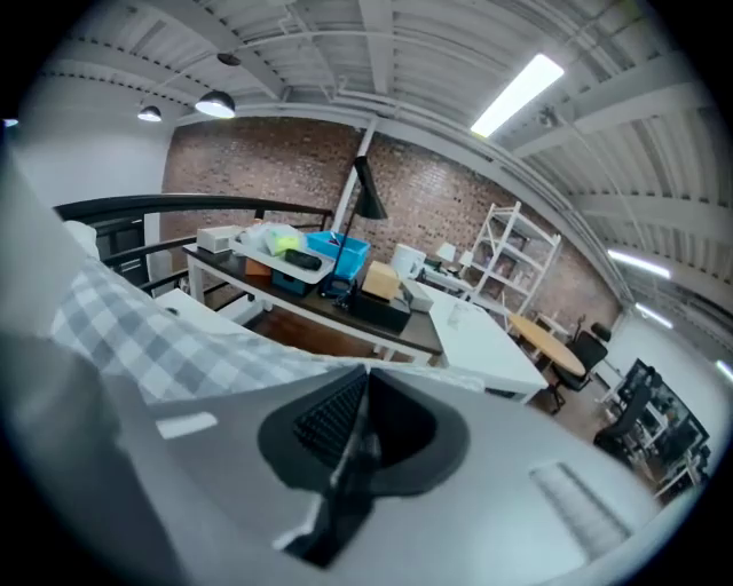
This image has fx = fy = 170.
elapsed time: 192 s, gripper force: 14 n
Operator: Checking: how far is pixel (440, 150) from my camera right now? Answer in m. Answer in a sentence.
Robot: Its depth is about 2.06 m.
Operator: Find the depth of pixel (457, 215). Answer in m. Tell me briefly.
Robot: Maybe 2.38 m.
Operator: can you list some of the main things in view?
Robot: tables, black lamp, blue bin, white shelves, office chair, checkered fabric, brick wall
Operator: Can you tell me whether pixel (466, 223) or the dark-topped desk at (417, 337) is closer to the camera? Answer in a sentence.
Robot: The closer one is the dark-topped desk at (417, 337).
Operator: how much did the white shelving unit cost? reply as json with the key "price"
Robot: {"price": "can't tell from the photo"}
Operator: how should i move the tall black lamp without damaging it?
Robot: hold it upright by the pole
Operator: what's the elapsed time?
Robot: 192 s
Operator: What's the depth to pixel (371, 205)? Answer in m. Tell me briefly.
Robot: About 0.60 m.
